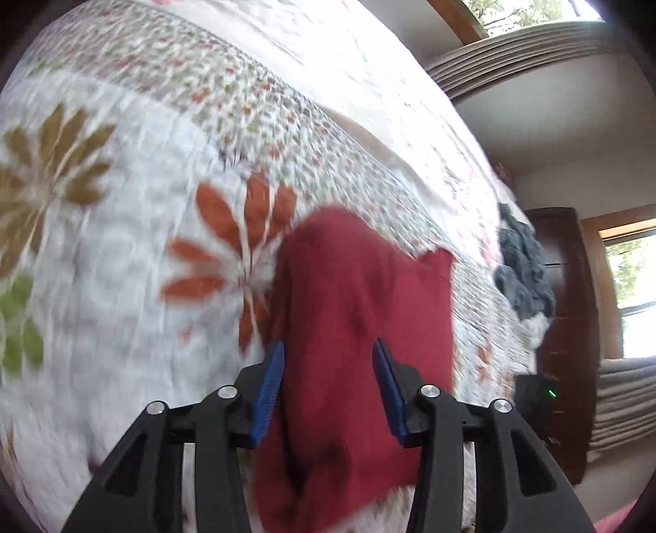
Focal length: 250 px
I want to know how far point (x=218, y=101) is from the camera. In cm, please. Just the number.
Answer:
17.4
I want to know how far point (x=273, y=303) is from the camera. In cm, please. Just the number.
Answer:
18.9
I want to know how far point (x=206, y=192) is from the camera. In cm, please. Just the number.
Answer:
15.9
I want to know how far point (x=498, y=251) is from the camera. In cm, please. Just the number.
Answer:
77.3
I want to know how far point (x=180, y=119) is from the camera. In cm, please. Just the number.
Answer:
14.4
I want to know how far point (x=482, y=182) is from the camera. In cm, please. Just the number.
Answer:
83.7
Could you estimate how far point (x=257, y=359) is from the camera? In cm, please. Just the number.
Answer:
16.9
